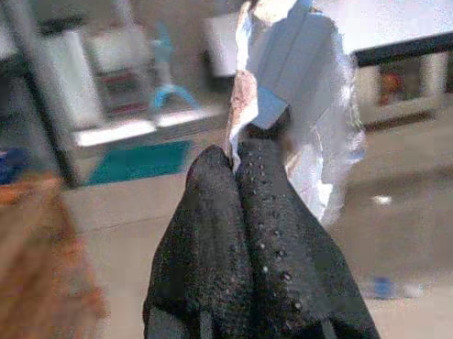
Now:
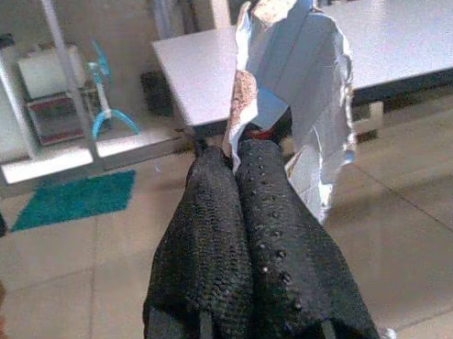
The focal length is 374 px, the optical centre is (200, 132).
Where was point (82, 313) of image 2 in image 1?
[141, 255]
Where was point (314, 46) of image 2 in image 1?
moved
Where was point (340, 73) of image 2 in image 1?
moved
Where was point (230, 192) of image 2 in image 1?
on the gripper
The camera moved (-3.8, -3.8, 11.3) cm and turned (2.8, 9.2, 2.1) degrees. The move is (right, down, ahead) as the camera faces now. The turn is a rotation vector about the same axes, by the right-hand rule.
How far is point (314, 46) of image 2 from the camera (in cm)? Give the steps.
In image 1: it moved, so can't triangulate
Depth ≈ 12.8 cm
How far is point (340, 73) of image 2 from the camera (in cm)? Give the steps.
In image 1: it moved, so can't triangulate
Depth ≈ 11.9 cm
